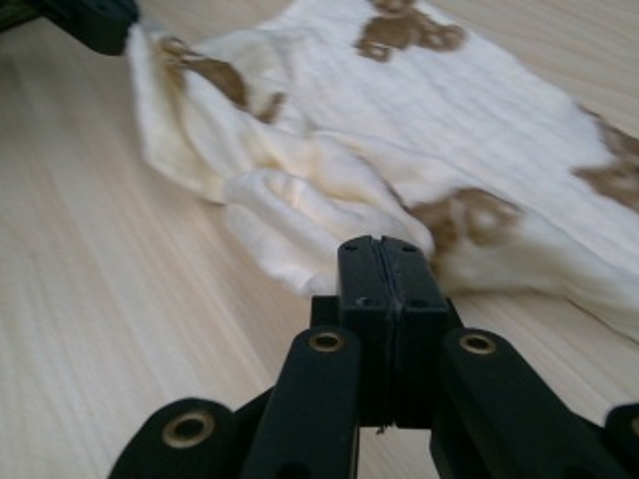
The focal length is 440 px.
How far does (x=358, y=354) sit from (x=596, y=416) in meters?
0.114

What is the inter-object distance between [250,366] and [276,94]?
14.9 centimetres

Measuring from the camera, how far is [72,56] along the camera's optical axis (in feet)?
0.925

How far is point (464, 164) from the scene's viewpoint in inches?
7.81

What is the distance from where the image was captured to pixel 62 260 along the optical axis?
0.190 metres

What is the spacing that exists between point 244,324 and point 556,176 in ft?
0.489

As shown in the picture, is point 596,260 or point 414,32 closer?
point 596,260

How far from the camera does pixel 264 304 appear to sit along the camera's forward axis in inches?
6.65

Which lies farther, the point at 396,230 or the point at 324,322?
the point at 396,230

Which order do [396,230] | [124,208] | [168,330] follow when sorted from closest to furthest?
[396,230]
[168,330]
[124,208]

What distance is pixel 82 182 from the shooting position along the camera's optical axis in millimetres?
216

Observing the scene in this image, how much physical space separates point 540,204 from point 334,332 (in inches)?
5.79

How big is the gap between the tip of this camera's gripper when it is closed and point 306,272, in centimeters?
3.2

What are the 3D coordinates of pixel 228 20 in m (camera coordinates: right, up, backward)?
(-0.060, 0.145, -0.287)

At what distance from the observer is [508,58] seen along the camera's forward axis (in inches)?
9.38

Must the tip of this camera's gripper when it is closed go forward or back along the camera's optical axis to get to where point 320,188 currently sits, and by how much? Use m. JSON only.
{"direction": "forward", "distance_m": 0.038}

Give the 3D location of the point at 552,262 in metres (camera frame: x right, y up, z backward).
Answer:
(0.079, -0.008, -0.144)

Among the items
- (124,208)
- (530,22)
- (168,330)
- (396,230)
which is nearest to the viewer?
(396,230)

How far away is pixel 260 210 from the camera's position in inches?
5.73

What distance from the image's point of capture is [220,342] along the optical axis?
0.532ft

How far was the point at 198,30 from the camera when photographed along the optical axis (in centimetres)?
28.4

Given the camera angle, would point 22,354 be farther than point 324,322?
Yes

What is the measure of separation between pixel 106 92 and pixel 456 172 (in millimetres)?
209

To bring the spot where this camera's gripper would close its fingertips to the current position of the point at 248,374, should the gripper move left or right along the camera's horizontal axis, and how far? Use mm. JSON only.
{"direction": "left", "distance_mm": 37}

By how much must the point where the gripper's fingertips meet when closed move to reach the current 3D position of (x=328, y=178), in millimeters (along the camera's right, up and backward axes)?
(-9, 28, -39)

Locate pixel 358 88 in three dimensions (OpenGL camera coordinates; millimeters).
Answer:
(21, 82, -235)

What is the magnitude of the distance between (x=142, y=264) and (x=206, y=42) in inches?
5.59
